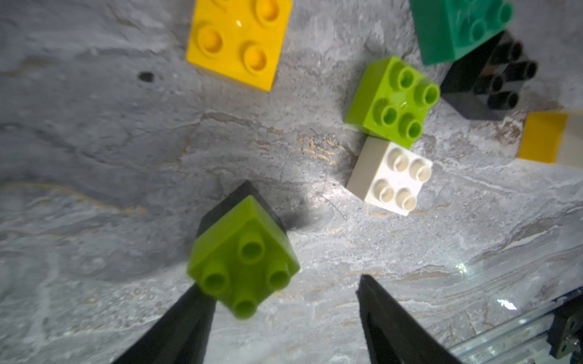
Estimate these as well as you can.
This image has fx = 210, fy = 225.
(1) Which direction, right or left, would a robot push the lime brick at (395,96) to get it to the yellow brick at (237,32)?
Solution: Left.
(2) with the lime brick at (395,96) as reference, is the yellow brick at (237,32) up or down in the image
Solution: Up.
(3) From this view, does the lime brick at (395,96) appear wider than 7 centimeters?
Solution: No.
